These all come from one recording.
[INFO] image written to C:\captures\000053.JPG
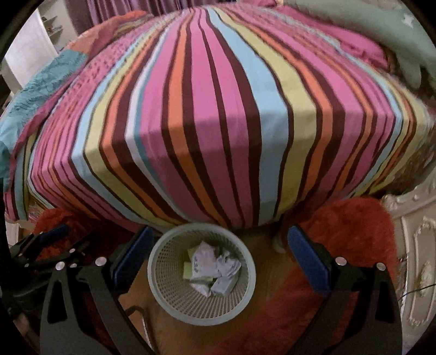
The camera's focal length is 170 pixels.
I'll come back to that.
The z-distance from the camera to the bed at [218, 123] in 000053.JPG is 0.164 m.
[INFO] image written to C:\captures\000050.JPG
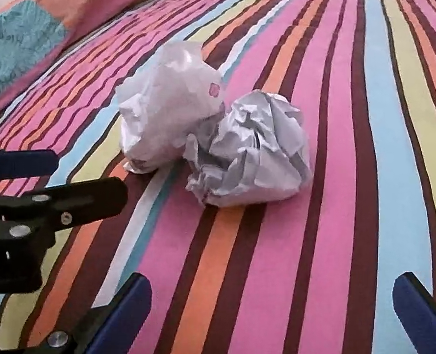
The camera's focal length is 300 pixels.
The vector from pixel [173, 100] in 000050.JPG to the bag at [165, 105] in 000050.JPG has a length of 0.005 m.
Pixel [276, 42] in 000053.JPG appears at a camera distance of 0.231 m.
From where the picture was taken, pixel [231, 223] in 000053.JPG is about 0.371 m away.
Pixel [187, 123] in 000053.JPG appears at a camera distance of 0.164 m.
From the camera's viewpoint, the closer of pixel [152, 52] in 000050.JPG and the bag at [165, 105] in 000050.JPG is the bag at [165, 105] in 000050.JPG.
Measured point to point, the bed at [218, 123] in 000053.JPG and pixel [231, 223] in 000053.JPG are 0.262 m apart.
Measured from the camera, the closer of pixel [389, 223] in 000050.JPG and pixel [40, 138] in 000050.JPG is pixel [389, 223] in 000050.JPG.
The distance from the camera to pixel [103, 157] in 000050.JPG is 0.253 m.
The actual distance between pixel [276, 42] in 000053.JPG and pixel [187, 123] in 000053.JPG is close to 0.261 m.
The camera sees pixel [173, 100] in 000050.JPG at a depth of 0.146 m.
